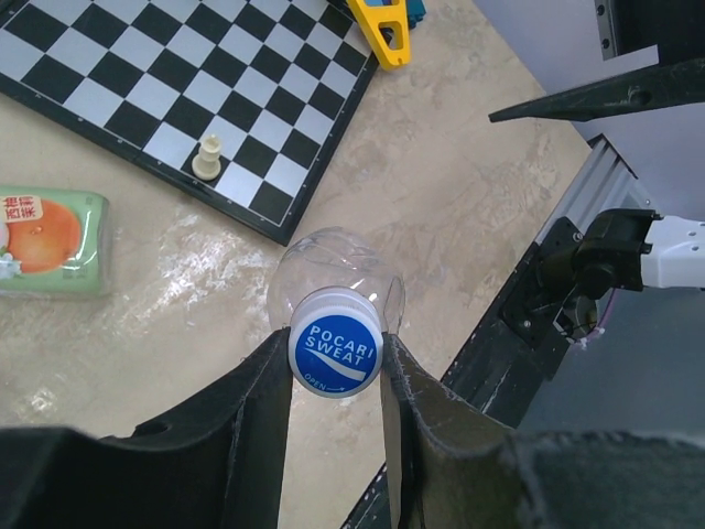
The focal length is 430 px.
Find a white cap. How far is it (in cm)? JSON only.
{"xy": [336, 327], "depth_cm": 13.2}
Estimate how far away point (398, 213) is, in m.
0.51
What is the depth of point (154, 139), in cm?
39.6
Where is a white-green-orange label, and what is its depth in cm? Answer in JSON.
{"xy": [23, 208], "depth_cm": 29.1}
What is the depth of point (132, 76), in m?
0.40
